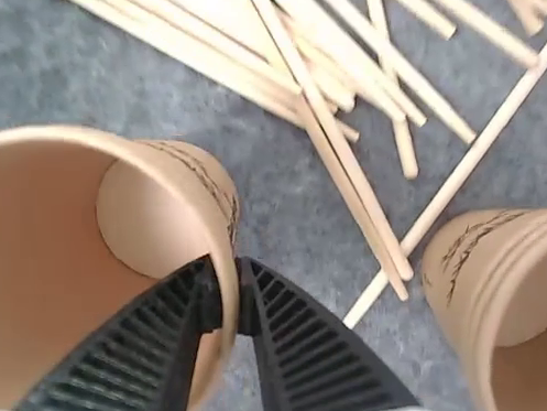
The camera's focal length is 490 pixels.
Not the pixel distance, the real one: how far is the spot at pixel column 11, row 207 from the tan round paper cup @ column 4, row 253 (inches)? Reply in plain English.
Somewhere around 0.6 inches.
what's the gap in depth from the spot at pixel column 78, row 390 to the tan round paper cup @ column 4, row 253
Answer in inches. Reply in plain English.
2.8 inches behind.
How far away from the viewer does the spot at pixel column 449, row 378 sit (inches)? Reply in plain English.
That's 8.4 inches.
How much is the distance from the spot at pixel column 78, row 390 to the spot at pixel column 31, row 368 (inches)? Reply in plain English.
It's about 2.9 inches.
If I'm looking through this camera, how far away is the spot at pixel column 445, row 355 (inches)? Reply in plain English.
Its depth is about 8.4 inches.
